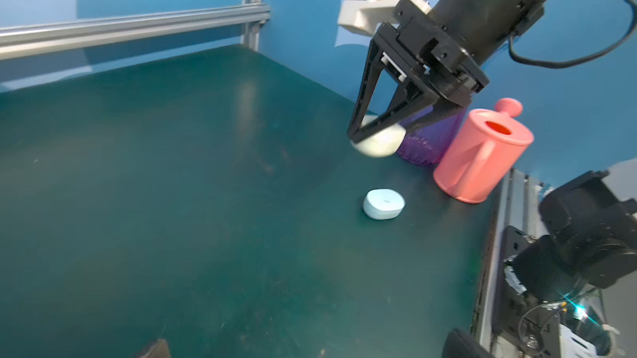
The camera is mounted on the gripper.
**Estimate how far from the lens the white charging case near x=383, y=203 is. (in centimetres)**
It's 39cm away.

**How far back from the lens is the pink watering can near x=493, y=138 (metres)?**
The pink watering can near x=493, y=138 sits about 0.40m away.

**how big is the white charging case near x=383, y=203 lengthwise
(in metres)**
around 0.06m

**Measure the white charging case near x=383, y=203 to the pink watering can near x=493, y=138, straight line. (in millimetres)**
That's roughly 187mm.

